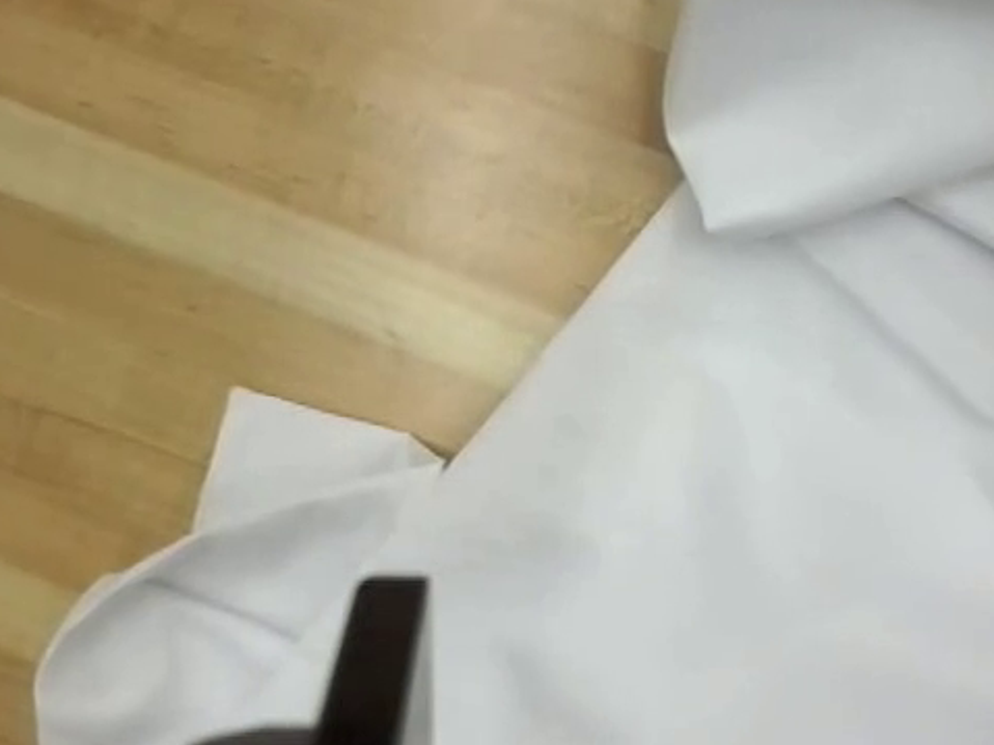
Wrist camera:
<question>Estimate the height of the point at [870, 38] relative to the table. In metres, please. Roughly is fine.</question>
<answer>0.04</answer>
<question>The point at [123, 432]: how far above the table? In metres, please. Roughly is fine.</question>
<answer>0.00</answer>
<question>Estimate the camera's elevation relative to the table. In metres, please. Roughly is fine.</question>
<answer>0.44</answer>
